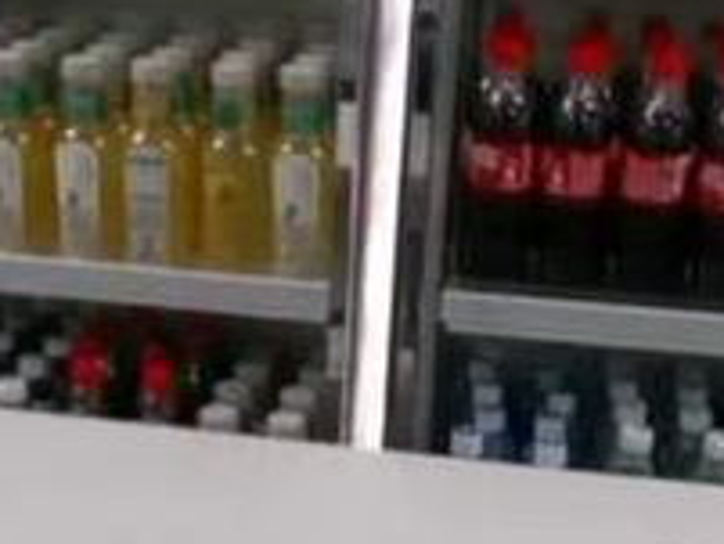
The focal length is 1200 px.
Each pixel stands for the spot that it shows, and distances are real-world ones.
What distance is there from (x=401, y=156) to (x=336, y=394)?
0.726 ft

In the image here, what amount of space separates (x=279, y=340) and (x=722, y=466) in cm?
52.5

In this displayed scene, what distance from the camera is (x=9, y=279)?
1.18 m

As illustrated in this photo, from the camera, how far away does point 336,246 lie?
1078 millimetres

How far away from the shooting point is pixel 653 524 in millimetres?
550

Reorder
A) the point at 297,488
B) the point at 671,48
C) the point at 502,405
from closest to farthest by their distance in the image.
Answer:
the point at 297,488, the point at 671,48, the point at 502,405

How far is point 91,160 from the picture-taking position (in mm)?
1163

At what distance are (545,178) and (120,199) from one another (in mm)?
410

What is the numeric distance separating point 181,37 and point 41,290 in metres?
0.30

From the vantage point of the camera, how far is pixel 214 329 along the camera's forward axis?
1359 millimetres

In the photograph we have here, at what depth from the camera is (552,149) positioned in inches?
43.37

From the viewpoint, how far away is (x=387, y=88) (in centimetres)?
97.7

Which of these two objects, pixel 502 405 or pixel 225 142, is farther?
pixel 502 405

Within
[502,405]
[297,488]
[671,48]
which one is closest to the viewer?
[297,488]

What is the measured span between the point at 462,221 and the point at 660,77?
22.2 cm

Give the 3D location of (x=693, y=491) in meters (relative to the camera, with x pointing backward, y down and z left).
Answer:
(-0.584, 0.110, -0.165)

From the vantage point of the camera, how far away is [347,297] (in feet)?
3.38

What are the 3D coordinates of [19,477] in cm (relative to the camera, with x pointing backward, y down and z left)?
(-56.8, 9.8, 16.2)

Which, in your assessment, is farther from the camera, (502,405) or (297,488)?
(502,405)

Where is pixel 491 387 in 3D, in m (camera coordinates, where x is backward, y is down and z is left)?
(-1.309, 0.128, -0.144)

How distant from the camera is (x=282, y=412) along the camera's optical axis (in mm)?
1241

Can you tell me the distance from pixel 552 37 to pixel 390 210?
47.4cm
